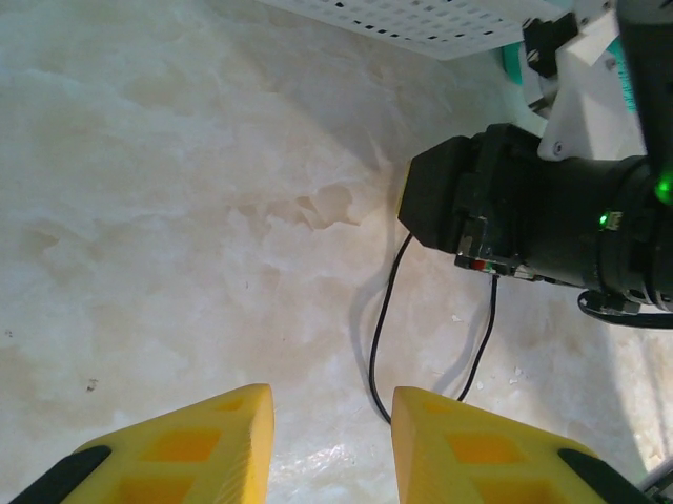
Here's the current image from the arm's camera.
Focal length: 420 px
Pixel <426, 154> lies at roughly 22.9cm from the camera.
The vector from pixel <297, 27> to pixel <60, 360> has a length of 22.6cm.
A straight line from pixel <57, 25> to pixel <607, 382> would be 50.5cm long.
